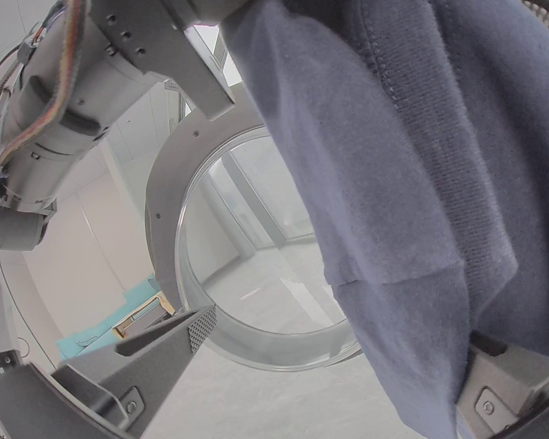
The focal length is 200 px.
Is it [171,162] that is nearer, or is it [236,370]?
[171,162]

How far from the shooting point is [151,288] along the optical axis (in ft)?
9.263

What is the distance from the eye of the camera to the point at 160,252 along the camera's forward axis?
0.960 ft

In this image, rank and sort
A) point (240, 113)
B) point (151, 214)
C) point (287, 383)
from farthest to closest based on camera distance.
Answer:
point (287, 383) → point (151, 214) → point (240, 113)

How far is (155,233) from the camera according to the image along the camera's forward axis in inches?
11.33

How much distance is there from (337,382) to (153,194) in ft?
2.090

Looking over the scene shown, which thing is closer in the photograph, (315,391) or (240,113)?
(240,113)

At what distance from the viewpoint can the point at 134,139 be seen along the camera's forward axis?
3.248 m

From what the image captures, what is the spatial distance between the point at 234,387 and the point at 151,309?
6.984 ft

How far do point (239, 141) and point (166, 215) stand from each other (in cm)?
14.9

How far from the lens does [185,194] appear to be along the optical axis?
0.896 ft

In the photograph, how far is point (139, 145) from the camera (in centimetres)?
347.8

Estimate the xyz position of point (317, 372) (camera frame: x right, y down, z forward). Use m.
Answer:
(0.119, 0.490, 0.552)

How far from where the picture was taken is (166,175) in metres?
0.271

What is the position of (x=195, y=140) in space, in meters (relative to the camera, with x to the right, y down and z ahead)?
(-0.108, -0.103, 0.257)

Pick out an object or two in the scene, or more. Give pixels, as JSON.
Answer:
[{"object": "hanging cloth", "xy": [431, 164]}]

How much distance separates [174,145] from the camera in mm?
261

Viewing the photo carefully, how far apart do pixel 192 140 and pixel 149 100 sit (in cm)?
350.6
